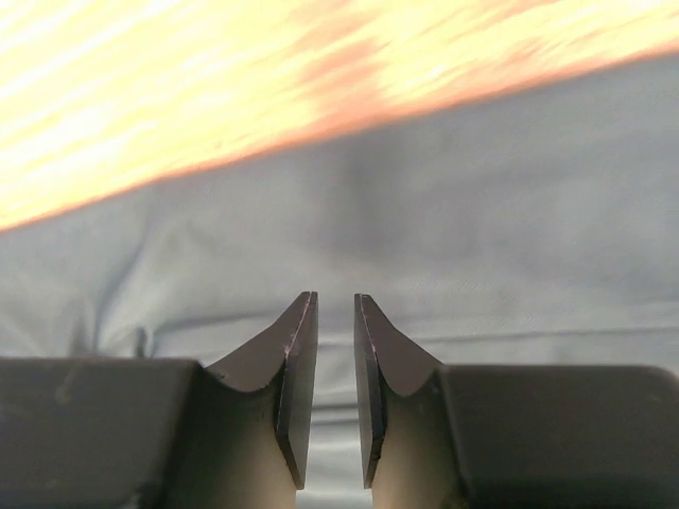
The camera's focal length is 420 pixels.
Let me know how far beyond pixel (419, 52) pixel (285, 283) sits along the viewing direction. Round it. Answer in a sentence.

Depth difference is 5 cm.

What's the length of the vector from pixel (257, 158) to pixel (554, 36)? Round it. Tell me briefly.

Just about 13 cm.

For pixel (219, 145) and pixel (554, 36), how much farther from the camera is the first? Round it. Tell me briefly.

5 cm behind.

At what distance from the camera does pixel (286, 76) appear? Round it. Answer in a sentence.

That's 18 cm.

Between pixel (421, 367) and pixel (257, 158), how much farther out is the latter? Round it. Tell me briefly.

by 11 cm

